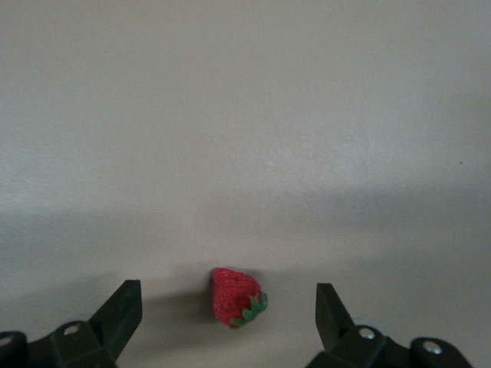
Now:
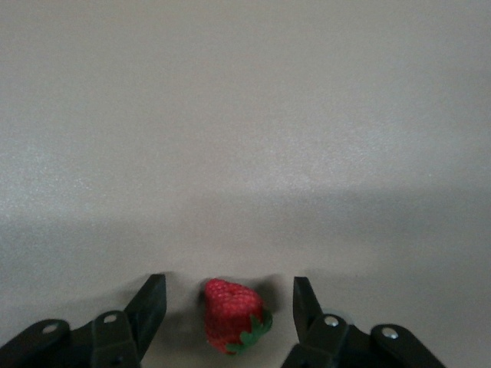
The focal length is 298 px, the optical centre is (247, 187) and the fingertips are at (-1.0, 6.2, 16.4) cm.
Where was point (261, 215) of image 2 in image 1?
[269, 210]
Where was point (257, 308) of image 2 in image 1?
[256, 291]
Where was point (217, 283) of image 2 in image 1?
[224, 271]
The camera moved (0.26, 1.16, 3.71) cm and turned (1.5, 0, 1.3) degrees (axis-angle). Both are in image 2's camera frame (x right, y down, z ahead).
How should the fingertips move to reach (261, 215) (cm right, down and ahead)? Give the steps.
Match in image 1: (269, 210)
Lens distortion: too large to triangulate
Depth by eye ~ 16.4 cm
Right of the camera = (x - centre x) * depth / focal length = (261 - 247) * 16.4 / 298 = 0.8 cm
Down from the camera = (y - centre y) * depth / focal length = (215 - 187) * 16.4 / 298 = 1.5 cm
From the fingertips = (right, down, depth) - fingertips = (0.8, 1.5, 16.4) - (-1.0, 6.2, 16.4) = (1.8, -4.7, 0.0) cm
If I closed now, would that point be between the fingertips? no
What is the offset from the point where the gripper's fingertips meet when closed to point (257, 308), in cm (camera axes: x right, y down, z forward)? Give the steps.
Match in image 1: (256, 291)
Lens distortion: small
Corrected for the turn = (256, 291) rotated by (-1.5, 0, -1.3) degrees = (259, 300)
Shift in y = 300 - 308 = -8 px, too small to triangulate
Depth by eye ~ 13.5 cm
Right of the camera = (x - centre x) * depth / focal length = (257 - 247) * 13.5 / 298 = 0.5 cm
Down from the camera = (y - centre y) * depth / focal length = (308 - 187) * 13.5 / 298 = 5.5 cm
From the fingertips = (right, down, depth) - fingertips = (0.5, 5.5, 13.5) - (-1.0, 6.2, 16.4) = (1.5, -0.7, -2.9) cm
If I closed now, would that point be between the fingertips? maybe
